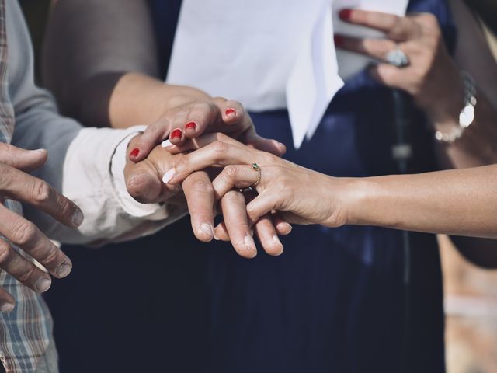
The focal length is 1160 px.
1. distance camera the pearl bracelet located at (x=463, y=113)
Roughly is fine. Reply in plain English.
Its depth is about 1024 mm.
